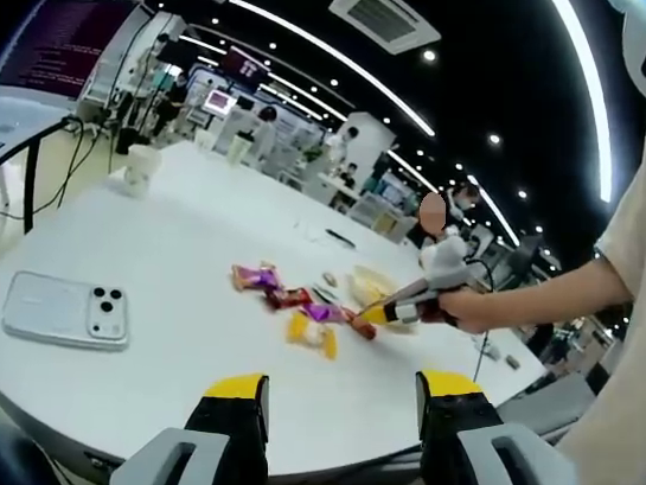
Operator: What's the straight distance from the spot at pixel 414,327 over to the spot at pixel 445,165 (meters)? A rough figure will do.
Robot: 5.11
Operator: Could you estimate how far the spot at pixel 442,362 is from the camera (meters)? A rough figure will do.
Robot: 0.46
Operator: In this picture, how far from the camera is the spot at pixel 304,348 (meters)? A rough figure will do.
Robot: 0.30
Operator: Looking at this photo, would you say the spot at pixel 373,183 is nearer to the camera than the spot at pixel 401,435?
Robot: no
